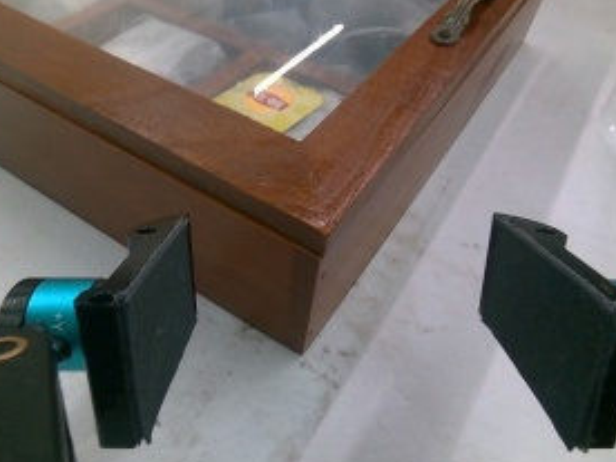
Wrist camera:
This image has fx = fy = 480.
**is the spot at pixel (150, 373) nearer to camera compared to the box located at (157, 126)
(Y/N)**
Y.

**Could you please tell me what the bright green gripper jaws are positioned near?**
The gripper jaws are actually black, and they are near the corner of a wooden box.

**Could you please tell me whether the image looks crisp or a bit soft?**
A bit soft and grainy

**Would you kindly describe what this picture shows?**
A brown wooden box with a clear lid sits on a pale, smudged surface, with a yellow packet visible through the lid and dark gripper jaws on either side.

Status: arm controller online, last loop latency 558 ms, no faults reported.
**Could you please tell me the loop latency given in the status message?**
558 ms

